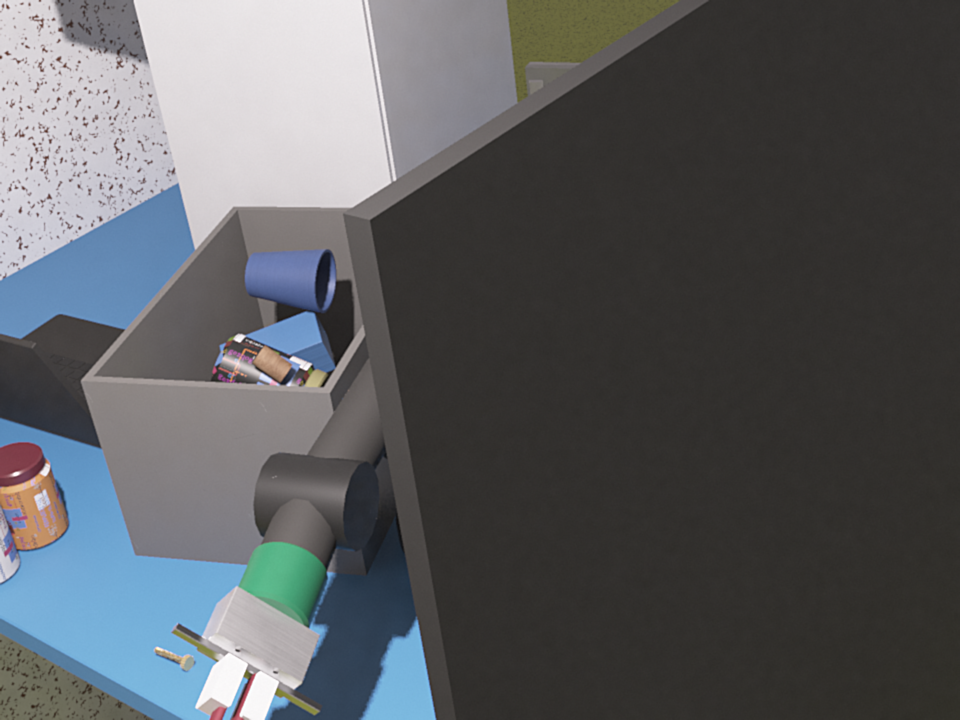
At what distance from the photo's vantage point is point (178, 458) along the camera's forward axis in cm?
141.9

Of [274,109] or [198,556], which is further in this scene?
[274,109]

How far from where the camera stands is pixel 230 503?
56.46 inches

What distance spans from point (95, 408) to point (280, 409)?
200mm

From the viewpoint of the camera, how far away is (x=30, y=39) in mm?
2051

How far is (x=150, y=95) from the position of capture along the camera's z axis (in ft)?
7.38

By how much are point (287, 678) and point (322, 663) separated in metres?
0.25

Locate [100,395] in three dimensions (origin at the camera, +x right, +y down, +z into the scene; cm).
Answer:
(-37.0, 3.5, 140.0)

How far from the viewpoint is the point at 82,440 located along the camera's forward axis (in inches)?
67.01

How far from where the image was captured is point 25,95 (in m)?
2.07

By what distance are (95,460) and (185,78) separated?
0.46m

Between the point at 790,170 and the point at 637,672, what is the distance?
0.45m

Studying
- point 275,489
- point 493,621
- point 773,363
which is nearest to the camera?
point 493,621

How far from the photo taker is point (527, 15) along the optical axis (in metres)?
5.67

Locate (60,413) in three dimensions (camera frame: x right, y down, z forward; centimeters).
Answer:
(-48.5, 6.2, 165.8)

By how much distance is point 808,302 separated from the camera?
4.343ft

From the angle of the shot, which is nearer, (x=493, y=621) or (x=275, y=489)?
(x=493, y=621)
